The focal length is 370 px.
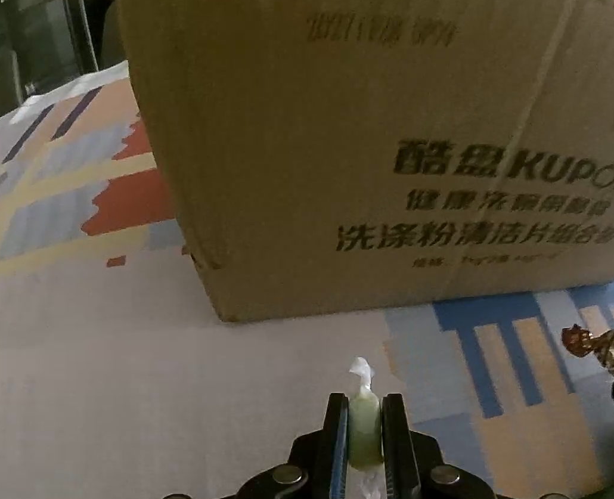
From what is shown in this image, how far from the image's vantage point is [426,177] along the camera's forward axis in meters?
0.104

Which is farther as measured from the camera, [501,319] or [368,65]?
[501,319]

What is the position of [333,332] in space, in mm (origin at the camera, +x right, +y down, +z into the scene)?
(12, 37, 162)

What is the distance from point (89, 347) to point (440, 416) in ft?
0.572

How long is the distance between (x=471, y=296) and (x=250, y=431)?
124 mm

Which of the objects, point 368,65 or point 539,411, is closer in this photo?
point 368,65

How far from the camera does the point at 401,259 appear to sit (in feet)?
0.443

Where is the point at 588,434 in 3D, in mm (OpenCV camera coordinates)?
(130, 82, 117)

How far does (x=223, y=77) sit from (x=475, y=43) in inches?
2.28

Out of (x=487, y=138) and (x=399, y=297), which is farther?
(x=399, y=297)

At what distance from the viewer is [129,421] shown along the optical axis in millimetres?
138

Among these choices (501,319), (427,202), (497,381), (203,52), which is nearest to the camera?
(203,52)

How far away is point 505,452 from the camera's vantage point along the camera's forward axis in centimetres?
11.9

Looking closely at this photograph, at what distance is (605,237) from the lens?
0.129 m

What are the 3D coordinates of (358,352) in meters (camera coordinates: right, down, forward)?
(0.022, 0.045, 0.155)

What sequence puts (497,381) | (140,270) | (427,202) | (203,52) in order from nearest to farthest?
1. (203,52)
2. (427,202)
3. (497,381)
4. (140,270)

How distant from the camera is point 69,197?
0.250 meters

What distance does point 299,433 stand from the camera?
5.22 inches

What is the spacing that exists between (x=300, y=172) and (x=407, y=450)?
79 millimetres

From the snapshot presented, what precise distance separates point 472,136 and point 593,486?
0.519 ft

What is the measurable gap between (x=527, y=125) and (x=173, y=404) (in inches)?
6.64

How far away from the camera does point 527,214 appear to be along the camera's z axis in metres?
0.118

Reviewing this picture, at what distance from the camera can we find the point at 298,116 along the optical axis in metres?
0.087
